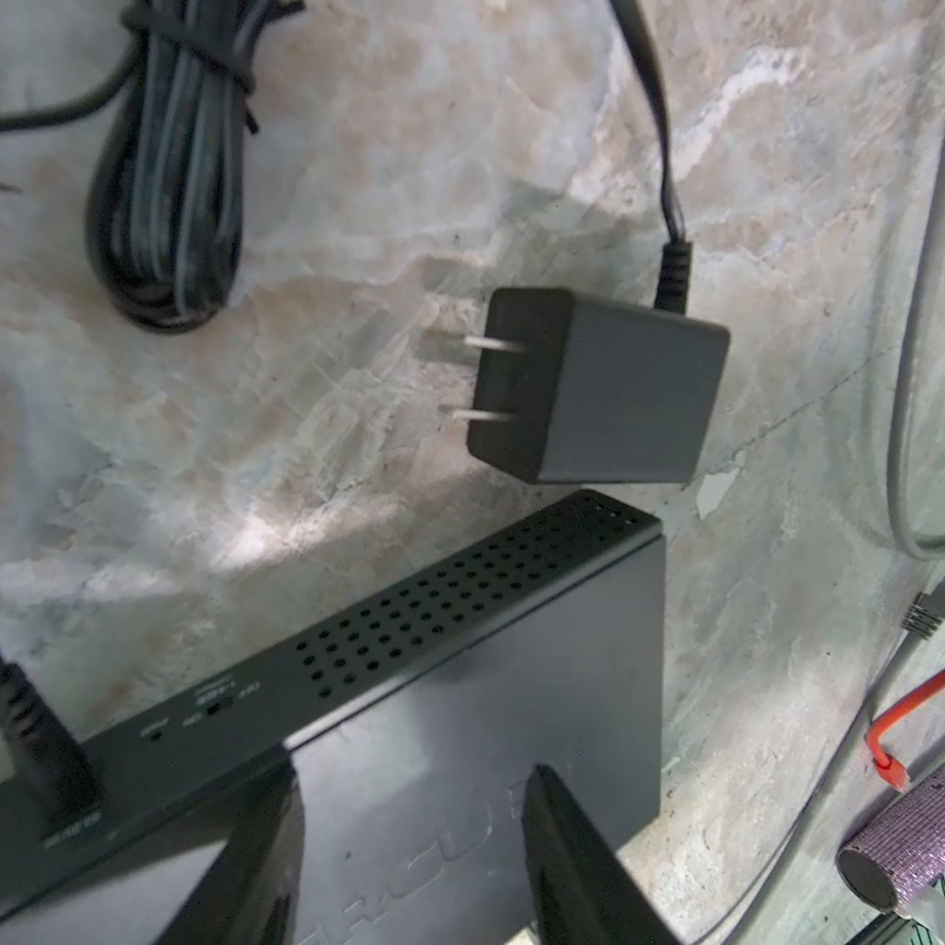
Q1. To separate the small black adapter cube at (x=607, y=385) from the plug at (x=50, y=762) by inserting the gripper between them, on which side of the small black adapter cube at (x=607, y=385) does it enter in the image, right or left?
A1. left

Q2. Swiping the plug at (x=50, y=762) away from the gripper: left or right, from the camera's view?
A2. left

